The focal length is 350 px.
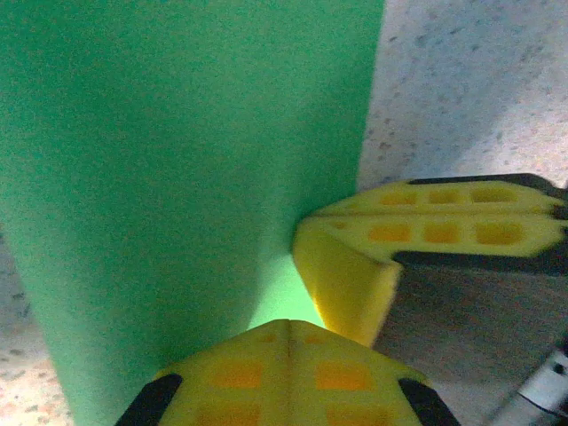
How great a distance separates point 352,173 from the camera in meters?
0.108

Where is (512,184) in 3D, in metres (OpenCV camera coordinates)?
(0.064, -0.008, 0.095)

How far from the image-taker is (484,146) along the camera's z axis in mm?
144

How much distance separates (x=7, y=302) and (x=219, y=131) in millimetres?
56

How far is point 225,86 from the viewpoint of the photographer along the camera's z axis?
0.246 ft

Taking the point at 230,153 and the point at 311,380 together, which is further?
the point at 230,153

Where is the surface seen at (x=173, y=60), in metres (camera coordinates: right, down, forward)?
(-0.022, -0.030, 0.067)

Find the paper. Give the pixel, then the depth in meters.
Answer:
(177, 177), 0.078 meters

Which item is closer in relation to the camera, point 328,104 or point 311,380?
point 311,380

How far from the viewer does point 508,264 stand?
0.213ft

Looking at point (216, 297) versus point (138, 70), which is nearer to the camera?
point (138, 70)

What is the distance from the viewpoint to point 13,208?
6.3 cm

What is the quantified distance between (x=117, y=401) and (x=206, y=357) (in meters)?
0.047

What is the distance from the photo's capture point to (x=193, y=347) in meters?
0.103

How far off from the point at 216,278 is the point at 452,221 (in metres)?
0.063

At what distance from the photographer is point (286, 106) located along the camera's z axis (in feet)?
0.279

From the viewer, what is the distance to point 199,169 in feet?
0.262

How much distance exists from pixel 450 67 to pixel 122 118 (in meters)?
0.101
